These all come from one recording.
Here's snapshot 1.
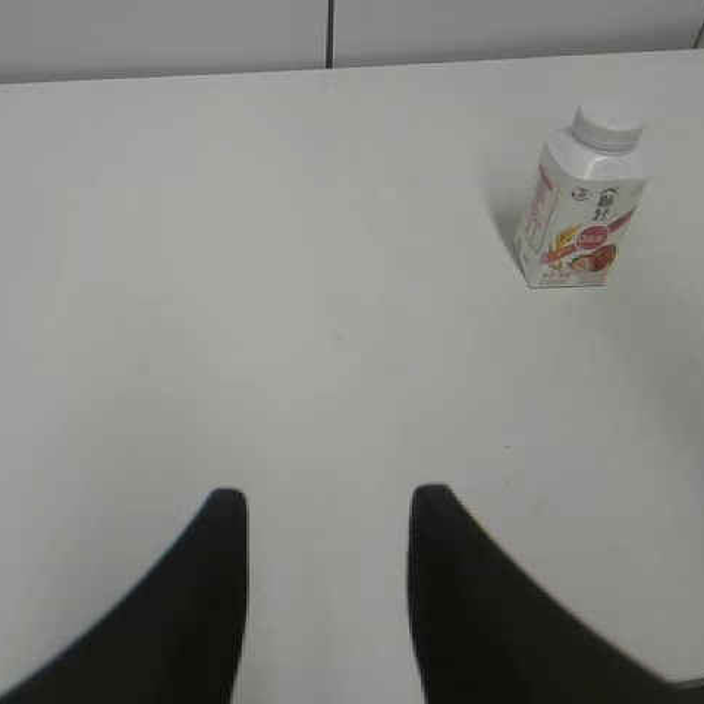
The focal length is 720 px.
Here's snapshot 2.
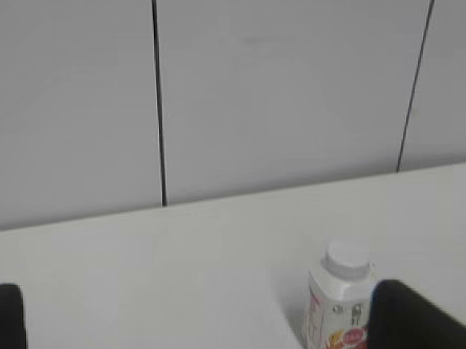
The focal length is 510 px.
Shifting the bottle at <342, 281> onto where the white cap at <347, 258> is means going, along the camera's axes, 0.4 centimetres right, 1.8 centimetres up and 0.2 centimetres forward.
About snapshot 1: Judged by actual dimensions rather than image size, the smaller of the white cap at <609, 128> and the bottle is the white cap.
